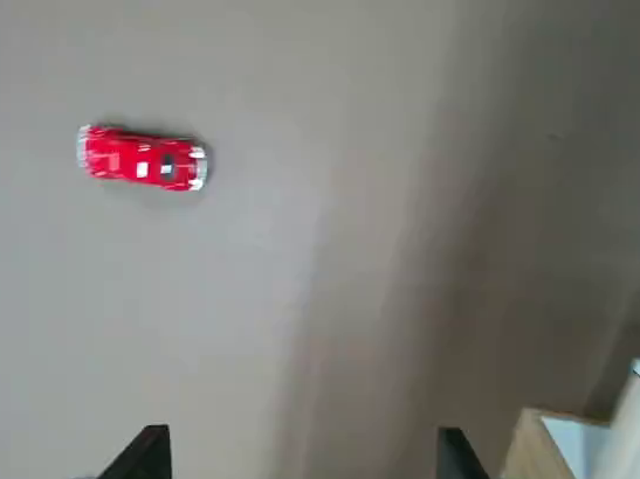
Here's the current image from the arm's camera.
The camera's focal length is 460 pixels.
<question>Length of the car (longest side)? Answer in inches. Return JSON.</question>
<answer>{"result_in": 4.5}</answer>
<question>how far away is the car from the camera in this shot
Answer in inches. Return JSON.</question>
<answer>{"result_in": 15.4}</answer>
